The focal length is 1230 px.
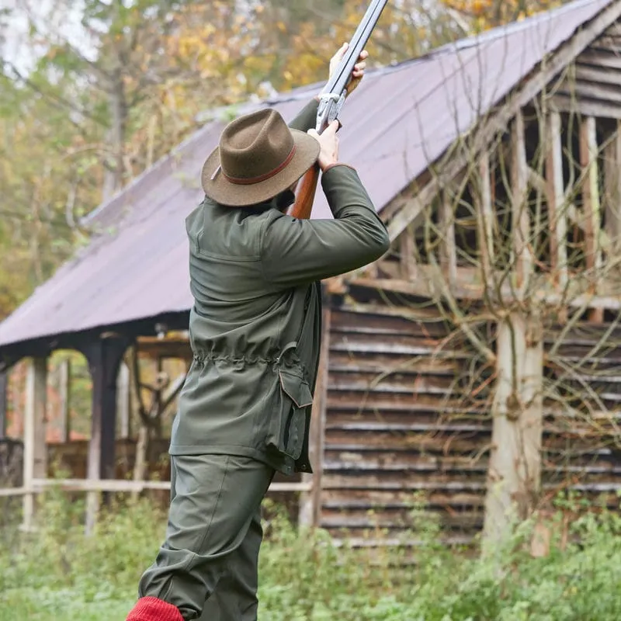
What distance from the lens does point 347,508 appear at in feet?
35.9

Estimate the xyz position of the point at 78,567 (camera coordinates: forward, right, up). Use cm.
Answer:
(1004, -189, -209)

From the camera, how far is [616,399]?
11977 mm

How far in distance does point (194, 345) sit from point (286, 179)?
2.45 feet

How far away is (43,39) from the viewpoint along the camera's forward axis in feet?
86.6

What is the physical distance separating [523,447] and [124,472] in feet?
27.3

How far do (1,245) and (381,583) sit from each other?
20.3 m

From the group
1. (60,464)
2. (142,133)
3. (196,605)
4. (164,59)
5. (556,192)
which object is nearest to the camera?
(196,605)

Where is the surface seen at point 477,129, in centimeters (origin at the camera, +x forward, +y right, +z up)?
(1057, 143, 155)

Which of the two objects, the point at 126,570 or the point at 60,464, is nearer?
the point at 126,570

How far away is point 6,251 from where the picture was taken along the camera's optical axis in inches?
1120

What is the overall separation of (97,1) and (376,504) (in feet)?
46.7

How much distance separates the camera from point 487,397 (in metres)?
11.4

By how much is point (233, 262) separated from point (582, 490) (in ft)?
24.7

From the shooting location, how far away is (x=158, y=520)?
1205cm

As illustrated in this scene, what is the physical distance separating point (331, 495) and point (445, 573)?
290 cm

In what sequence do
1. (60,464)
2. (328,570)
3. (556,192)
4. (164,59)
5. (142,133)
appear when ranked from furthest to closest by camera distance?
(164,59) → (142,133) → (60,464) → (556,192) → (328,570)

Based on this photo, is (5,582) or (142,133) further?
(142,133)

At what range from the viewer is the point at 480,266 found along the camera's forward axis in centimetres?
982

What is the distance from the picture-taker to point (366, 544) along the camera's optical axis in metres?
10.7

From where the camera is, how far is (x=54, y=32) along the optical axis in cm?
2291

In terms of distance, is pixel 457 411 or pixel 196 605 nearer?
pixel 196 605

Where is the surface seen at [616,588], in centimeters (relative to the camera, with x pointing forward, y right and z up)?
(727, 181, -164)
